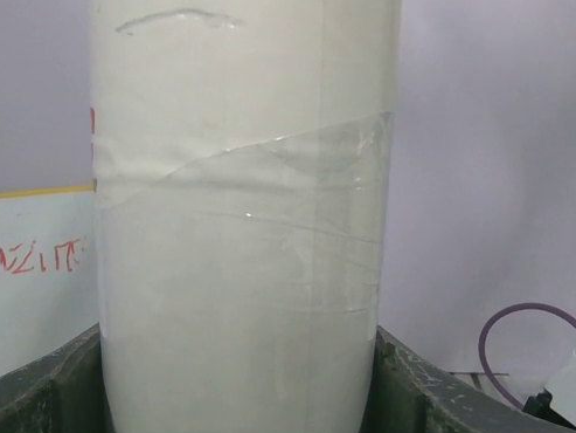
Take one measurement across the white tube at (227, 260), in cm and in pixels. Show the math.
True span ~ 5.3 cm
Endpoints: (99, 260), (380, 260)
Span in pixels = 380 - 99 = 281 px
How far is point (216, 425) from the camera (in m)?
0.09
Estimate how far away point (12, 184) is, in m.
0.65
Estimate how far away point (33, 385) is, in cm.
8.8
